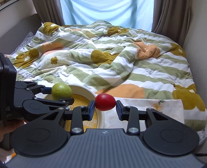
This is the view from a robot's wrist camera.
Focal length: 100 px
<question>Depth estimate for the red fruit at pixel (x=105, y=102), please.
(1) 132 mm
(2) 19 mm
(3) 70 mm
(4) 37 mm</question>
<answer>1</answer>
<question>is the red fruit at pixel (x=105, y=102) over 62 mm wide
(1) No
(2) Yes</question>
<answer>1</answer>
